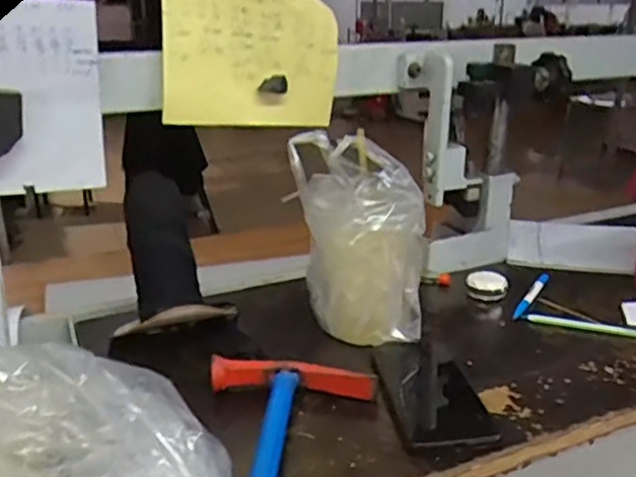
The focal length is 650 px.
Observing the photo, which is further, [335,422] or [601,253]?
[601,253]

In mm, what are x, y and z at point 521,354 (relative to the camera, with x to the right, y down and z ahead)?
(209, 119, 668)

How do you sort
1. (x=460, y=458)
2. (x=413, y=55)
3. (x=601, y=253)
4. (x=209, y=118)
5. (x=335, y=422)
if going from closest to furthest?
(x=460, y=458)
(x=335, y=422)
(x=209, y=118)
(x=413, y=55)
(x=601, y=253)

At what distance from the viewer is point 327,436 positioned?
538 mm

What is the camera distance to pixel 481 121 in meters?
0.840

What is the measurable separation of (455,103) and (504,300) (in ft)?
0.839

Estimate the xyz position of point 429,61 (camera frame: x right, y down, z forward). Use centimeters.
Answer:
(13.6, -21.6, 79.6)

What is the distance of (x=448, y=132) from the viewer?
837 mm

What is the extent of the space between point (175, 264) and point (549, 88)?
0.524m

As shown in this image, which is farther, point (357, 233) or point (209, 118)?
point (209, 118)

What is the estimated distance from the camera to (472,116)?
2.739ft

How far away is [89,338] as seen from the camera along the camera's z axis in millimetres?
751

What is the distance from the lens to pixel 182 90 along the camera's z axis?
2.317 feet

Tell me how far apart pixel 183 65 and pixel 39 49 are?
141 mm

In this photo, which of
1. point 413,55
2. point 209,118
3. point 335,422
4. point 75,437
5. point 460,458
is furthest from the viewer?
point 413,55

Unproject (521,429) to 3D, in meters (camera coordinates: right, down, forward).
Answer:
(0.169, 0.158, 0.538)

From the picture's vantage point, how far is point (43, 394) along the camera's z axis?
433 mm

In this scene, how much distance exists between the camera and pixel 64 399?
0.436 metres

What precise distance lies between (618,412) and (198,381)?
368 millimetres

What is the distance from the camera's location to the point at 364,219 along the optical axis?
2.020ft

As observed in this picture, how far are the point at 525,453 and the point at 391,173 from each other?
11.33 inches

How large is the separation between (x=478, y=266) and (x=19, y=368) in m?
0.600
